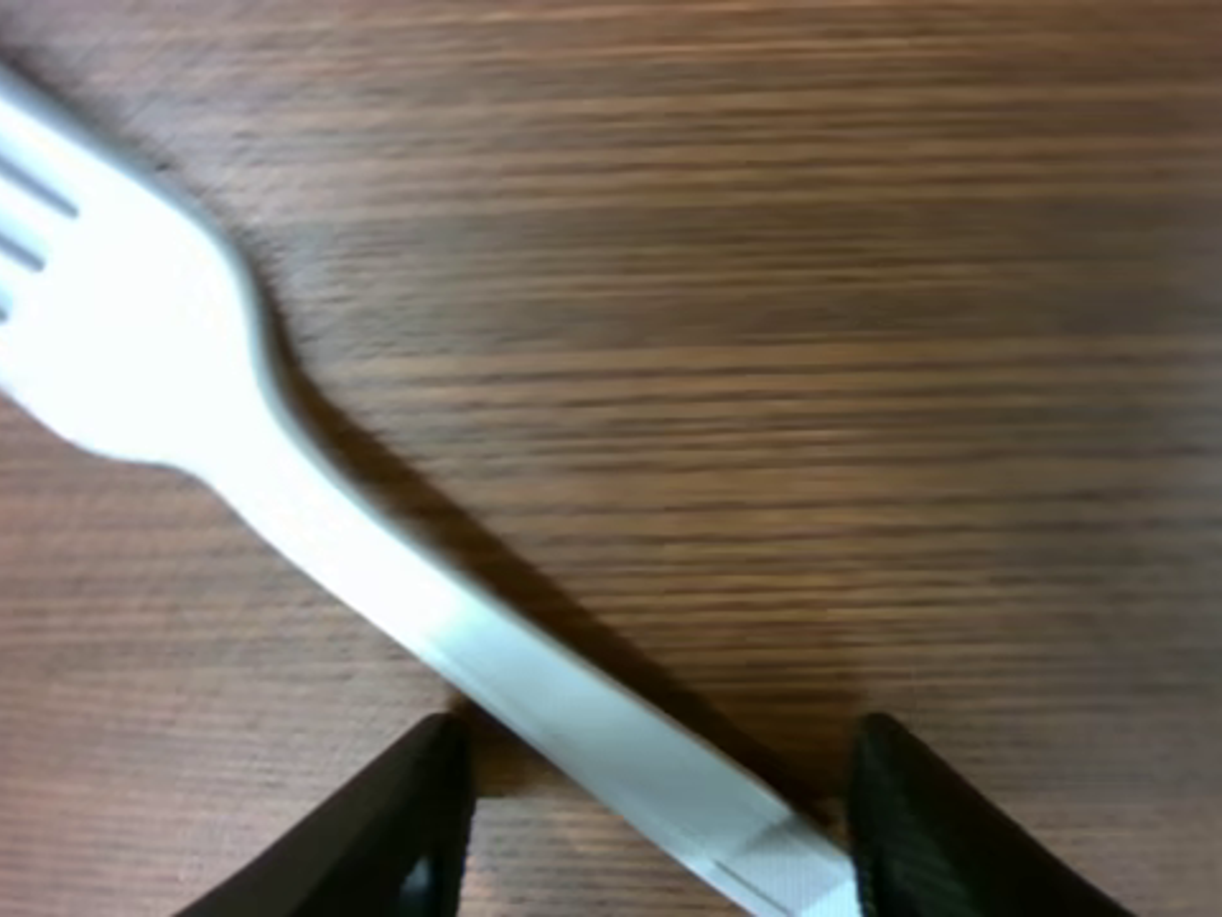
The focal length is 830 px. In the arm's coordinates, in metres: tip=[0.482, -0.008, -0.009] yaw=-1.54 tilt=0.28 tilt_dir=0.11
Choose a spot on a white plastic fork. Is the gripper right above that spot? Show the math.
White plastic fork: at (34, 255)
Where the gripper would land: (658, 752)
Gap right in the picture ≈ -0.068 m
Gap up in the picture ≈ 0.056 m
Picture right, in the arm's axes = (cos(yaw), sin(yaw)) = (cos(-1.54), sin(-1.54)) = (0.031, -1.000)
Picture up, in the arm's axes = (-sin(yaw), cos(yaw)) = (1.000, 0.031)
Move = gap right × picture right + gap up × picture up = -0.068 × (0.031, -1.000) + 0.056 × (1.000, 0.031) = (0.054, 0.070) m
New position = tip + move = (0.482, -0.008) + (0.054, 0.070) = (0.536, 0.062) m
Distance to move = √(0.054² + 0.070²) = 0.088 m
Lined up (within 0.02 m)? 0.088 ≥ 0.02, so no
